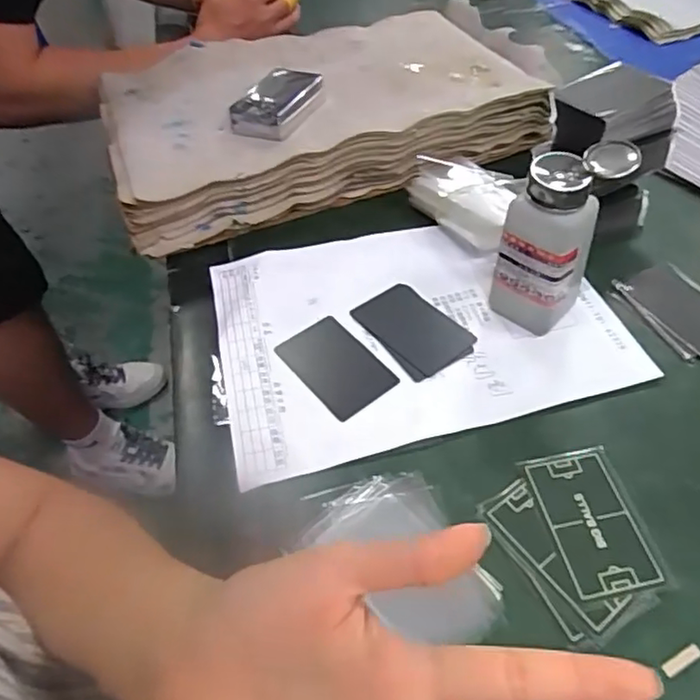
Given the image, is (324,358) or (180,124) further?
(180,124)

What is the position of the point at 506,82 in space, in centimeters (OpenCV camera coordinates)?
(15.6, -26.8, 58.1)

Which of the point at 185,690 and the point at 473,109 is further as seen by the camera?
the point at 473,109

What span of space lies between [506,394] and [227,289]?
0.24 m

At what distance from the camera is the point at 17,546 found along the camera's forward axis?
0.33 m

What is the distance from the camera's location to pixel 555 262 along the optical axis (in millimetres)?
403

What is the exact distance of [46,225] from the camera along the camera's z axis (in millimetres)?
1841

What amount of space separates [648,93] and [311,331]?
1.087 ft

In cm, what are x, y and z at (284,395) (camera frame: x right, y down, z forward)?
(-4.5, 3.0, 43.4)

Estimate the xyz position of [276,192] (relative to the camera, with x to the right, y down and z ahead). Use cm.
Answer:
(-6.6, -14.1, 53.6)

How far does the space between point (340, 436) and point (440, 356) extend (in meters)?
0.10

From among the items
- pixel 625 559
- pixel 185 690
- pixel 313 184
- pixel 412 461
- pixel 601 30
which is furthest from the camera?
pixel 601 30

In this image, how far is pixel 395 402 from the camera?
426 millimetres

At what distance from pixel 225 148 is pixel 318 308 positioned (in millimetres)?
176

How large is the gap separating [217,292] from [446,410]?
8.49 inches

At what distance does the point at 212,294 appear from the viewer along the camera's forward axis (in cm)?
51.1

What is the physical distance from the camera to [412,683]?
0.22 m

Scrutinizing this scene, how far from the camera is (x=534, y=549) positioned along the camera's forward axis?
0.36 m

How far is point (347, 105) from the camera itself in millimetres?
579

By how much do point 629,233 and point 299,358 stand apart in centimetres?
32.0

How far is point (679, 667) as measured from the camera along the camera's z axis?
0.32 meters

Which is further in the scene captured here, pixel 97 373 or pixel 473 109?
pixel 97 373

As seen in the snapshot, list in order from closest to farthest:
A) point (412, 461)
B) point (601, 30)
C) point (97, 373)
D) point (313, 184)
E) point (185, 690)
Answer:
point (185, 690), point (412, 461), point (313, 184), point (601, 30), point (97, 373)
